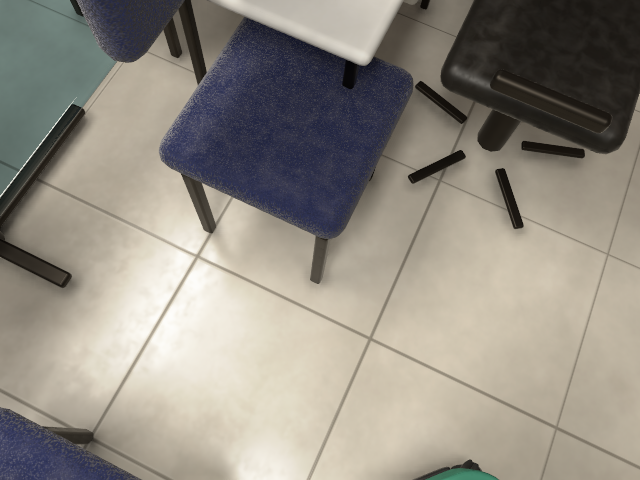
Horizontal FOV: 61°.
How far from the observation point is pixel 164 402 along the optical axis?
61.88 inches

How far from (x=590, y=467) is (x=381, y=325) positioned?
0.716 meters

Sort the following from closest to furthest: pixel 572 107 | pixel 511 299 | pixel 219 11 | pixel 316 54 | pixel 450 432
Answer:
pixel 572 107
pixel 316 54
pixel 450 432
pixel 511 299
pixel 219 11

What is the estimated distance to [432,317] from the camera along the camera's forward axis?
1.700 meters

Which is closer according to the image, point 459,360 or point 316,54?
point 316,54

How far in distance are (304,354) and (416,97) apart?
1006 mm

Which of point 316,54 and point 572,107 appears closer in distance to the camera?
point 572,107

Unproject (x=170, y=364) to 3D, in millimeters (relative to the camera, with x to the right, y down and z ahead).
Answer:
(-441, 367, 1609)

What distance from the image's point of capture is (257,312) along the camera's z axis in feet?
5.500

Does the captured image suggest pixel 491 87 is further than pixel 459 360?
No

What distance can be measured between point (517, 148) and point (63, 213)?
154.9 cm

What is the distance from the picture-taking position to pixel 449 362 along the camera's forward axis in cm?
165.5

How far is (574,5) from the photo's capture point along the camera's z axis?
56.00 inches

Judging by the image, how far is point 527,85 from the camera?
4.034 ft

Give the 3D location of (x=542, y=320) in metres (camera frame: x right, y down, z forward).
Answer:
(0.699, 0.253, 1.715)

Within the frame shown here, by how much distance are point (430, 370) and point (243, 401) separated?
0.563 metres

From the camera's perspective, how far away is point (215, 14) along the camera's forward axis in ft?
6.755

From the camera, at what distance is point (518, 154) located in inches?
75.52

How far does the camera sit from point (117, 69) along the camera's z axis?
1952 millimetres

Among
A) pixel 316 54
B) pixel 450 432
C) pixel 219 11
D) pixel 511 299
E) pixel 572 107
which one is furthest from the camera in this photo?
pixel 219 11

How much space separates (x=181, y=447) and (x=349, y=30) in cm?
118.4

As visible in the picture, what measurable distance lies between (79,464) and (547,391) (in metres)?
1.293

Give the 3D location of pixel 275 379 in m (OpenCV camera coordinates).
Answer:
(-0.131, 0.412, 1.610)
